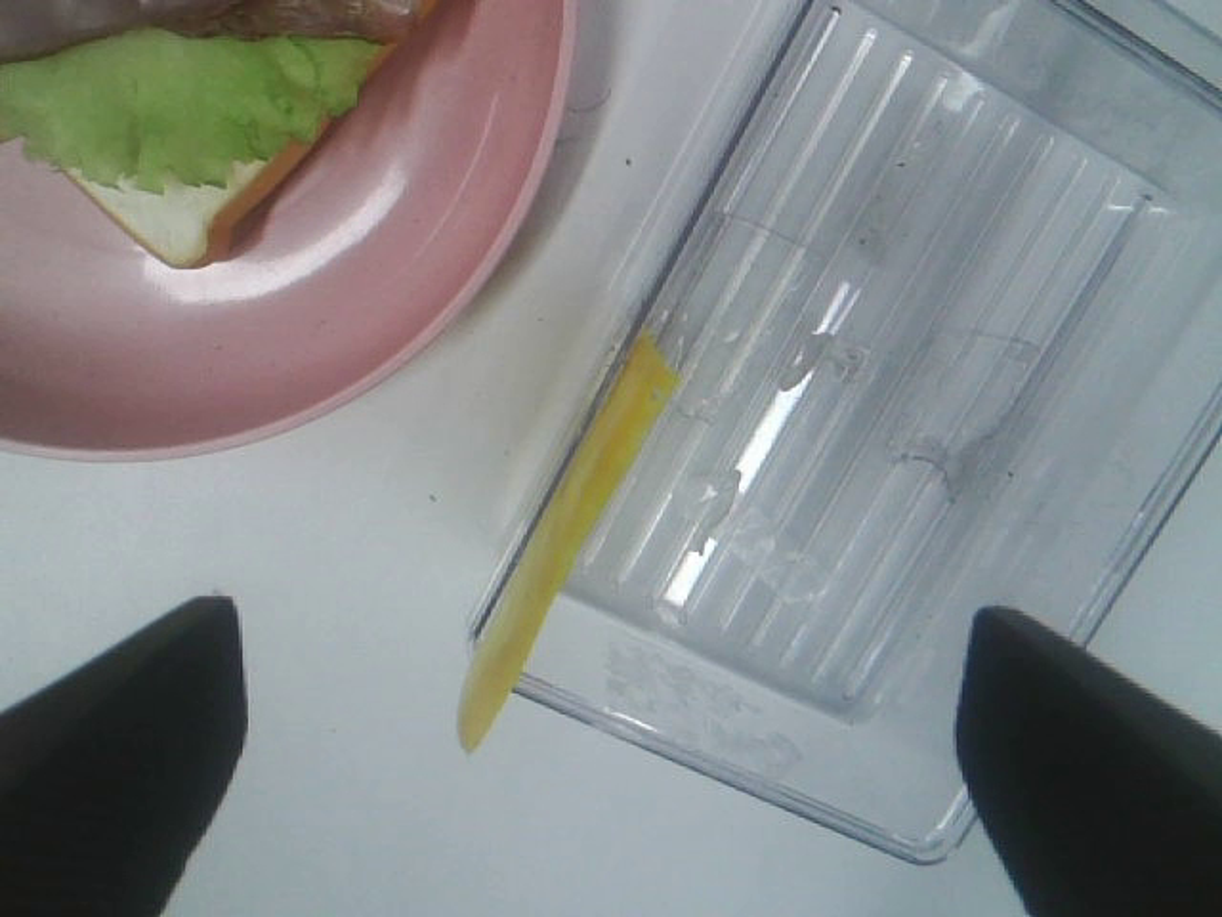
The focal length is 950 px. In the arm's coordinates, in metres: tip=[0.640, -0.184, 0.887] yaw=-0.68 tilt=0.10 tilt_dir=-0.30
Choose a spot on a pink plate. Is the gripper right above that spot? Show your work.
Pink plate: at (134, 358)
Going straight down, the gripper lands at: (575, 497)
Error right in the image ~ -0.101 m
Error up in the image ~ 0.007 m
Image right, in the arm's axes = (cos(yaw), sin(yaw)) = (cos(-0.68), sin(-0.68)) = (0.778, -0.629)
Image up, in the arm's axes = (-sin(yaw), cos(yaw)) = (0.629, 0.778)
Move = error right * image right + error up * image up = -0.101 * (0.778, -0.629) + 0.007 * (0.629, 0.778) = (-0.074, 0.069) m
Target = tip + move = (0.640, -0.184) + (-0.074, 0.069) = (0.566, -0.115) m
Distance to move = sqrt((-0.074)**2 + 0.069**2) = 0.101 m
Lined up (within 0.02 m)? 0.101 >= 0.02, so no
